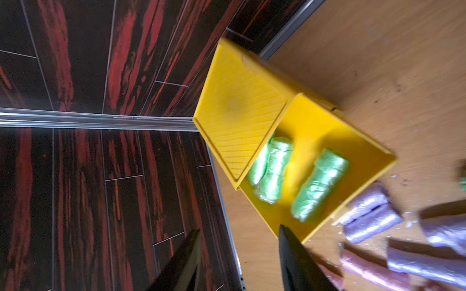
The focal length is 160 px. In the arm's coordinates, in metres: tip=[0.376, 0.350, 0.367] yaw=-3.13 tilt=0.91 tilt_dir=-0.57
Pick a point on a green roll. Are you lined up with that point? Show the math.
Green roll: at (330, 164)
Where the gripper would land, going straight down: (336, 183)
Error right in the image ≈ -0.006 m
Error up in the image ≈ 0.024 m
Image right, in the arm's axes = (cos(yaw), sin(yaw)) = (cos(-3.13), sin(-3.13)) = (-1.000, -0.012)
Image up, in the arm's axes = (-sin(yaw), cos(yaw)) = (0.012, -1.000)
Move = error right * image right + error up * image up = -0.006 * (-1.000, -0.012) + 0.024 * (0.012, -1.000) = (0.006, -0.024) m
Goal = tip + move = (0.376, 0.350) + (0.006, -0.024) = (0.382, 0.326) m
Distance to move = sqrt(0.006^2 + (-0.024)^2) = 0.025 m
Lined up (within 0.02 m)? 0.025 >= 0.02, so no
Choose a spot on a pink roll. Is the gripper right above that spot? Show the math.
Pink roll: at (394, 281)
Where the gripper would land, going straight down: (336, 183)
Error right in the image ≈ 0.049 m
Error up in the image ≈ -0.180 m
Image right, in the arm's axes = (cos(yaw), sin(yaw)) = (cos(-3.13), sin(-3.13)) = (-1.000, -0.012)
Image up, in the arm's axes = (-sin(yaw), cos(yaw)) = (0.012, -1.000)
Move = error right * image right + error up * image up = 0.049 * (-1.000, -0.012) + (-0.180) * (0.012, -1.000) = (-0.051, 0.179) m
Goal = tip + move = (0.376, 0.350) + (-0.051, 0.179) = (0.325, 0.529) m
Distance to move = sqrt((-0.051)^2 + 0.179^2) = 0.186 m
Lined up (within 0.02 m)? 0.186 >= 0.02, so no
